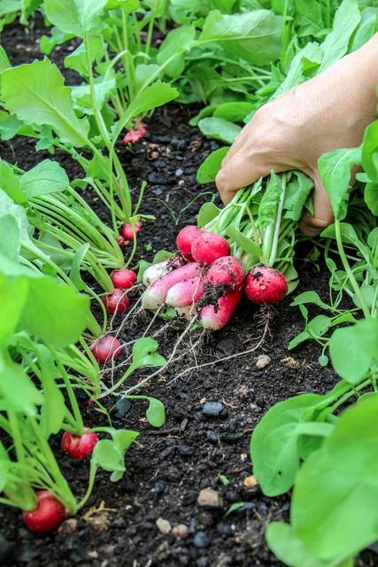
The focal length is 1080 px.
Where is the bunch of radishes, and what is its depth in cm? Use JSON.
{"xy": [207, 280], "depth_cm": 80.0}
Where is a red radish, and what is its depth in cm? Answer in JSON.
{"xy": [166, 283], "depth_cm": 81.8}
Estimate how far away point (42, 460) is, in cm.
65.7
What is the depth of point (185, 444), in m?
0.718
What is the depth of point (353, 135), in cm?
77.4
